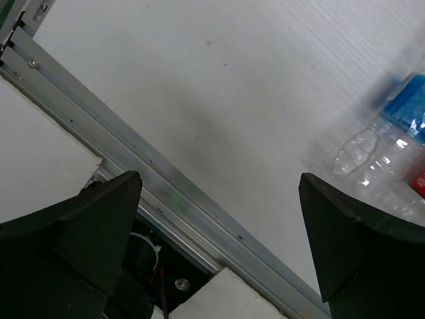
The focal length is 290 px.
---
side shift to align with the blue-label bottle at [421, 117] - right: 16.6 cm
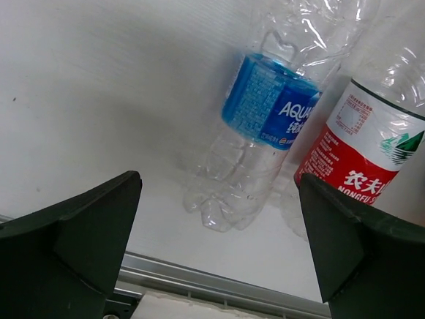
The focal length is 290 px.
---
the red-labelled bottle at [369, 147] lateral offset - right: 9.7 cm
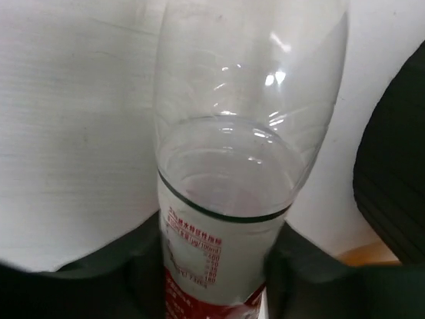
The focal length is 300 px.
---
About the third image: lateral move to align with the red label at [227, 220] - right: 0.5 cm
